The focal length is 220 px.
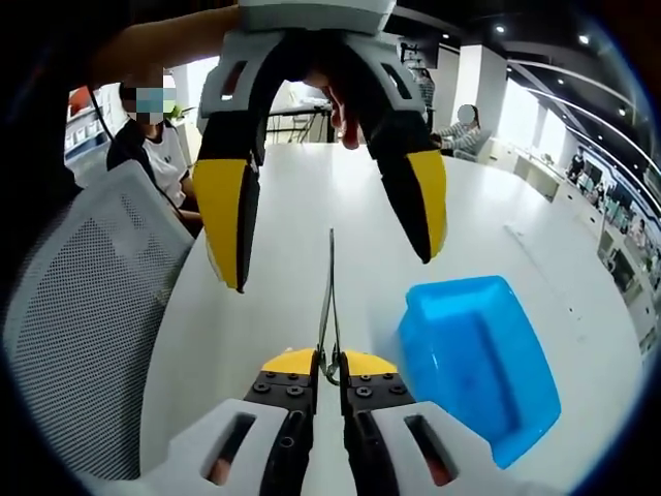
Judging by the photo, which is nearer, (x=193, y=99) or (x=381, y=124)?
(x=381, y=124)

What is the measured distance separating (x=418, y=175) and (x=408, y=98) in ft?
0.141

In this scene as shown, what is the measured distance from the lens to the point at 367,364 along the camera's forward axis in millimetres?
91

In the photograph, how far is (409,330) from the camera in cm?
16.3

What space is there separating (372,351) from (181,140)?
11.244 feet

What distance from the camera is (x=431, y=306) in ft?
0.588

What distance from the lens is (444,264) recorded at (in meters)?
0.263

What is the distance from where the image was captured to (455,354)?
0.167 metres

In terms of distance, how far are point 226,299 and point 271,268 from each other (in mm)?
63

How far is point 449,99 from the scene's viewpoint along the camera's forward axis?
2.925 meters

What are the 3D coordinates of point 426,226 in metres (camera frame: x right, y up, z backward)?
(0.040, 0.011, -0.087)

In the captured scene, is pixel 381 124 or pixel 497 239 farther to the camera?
pixel 497 239

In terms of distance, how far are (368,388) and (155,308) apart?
25.9 cm

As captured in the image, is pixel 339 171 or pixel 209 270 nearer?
pixel 209 270

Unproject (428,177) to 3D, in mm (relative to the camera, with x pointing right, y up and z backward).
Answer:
(42, 33, -84)

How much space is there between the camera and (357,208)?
349mm

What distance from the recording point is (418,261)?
0.865ft

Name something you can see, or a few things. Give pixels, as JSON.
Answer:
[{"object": "tweezers", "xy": [331, 284]}]
